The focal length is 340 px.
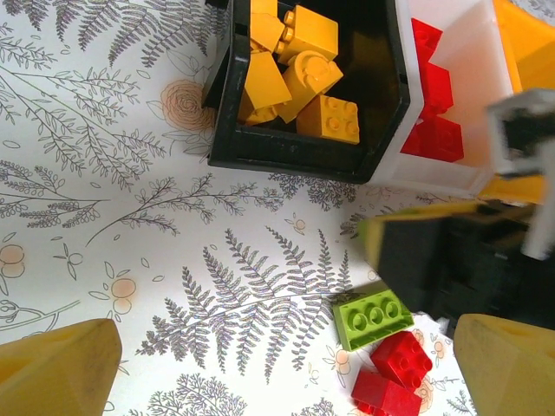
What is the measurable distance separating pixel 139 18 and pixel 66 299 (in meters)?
0.19

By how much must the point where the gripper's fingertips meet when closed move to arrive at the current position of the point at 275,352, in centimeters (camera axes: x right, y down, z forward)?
(-0.5, 6.1, 12.9)

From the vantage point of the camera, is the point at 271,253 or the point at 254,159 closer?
the point at 254,159

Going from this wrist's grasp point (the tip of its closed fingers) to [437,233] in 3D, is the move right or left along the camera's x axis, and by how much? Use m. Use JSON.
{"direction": "right", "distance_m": 0.083}

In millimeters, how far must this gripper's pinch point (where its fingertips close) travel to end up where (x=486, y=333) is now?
50

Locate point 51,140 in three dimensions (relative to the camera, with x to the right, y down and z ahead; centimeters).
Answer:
(-13.4, -4.0, 19.6)

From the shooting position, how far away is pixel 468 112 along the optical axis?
0.994 feet

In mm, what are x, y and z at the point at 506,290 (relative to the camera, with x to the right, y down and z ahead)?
(107, 39, 158)

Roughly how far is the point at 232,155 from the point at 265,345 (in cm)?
12.4

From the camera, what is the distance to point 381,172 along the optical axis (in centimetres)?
24.8

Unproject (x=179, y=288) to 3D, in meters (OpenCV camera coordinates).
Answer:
(-0.062, 0.049, 0.207)

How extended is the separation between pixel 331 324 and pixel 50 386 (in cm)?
20.1

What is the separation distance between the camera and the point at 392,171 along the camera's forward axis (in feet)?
0.82

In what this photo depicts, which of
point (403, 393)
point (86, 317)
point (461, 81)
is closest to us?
point (86, 317)

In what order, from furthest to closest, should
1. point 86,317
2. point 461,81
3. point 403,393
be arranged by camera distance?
1. point 461,81
2. point 403,393
3. point 86,317

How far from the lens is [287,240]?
246 mm

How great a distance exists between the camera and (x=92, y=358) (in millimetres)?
82

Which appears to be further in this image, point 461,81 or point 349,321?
point 461,81

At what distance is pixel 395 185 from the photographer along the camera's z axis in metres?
0.26

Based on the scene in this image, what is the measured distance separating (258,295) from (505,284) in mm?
141

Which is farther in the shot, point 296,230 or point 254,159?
point 296,230

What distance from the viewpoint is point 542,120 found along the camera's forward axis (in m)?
0.15

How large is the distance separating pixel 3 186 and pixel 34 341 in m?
0.15

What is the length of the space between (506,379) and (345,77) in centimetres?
24.3

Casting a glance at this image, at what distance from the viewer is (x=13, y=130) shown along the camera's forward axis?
18.9cm

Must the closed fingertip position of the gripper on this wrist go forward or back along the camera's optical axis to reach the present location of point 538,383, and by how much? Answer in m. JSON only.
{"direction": "back", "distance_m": 0.029}

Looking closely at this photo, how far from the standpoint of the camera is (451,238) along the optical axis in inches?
7.15
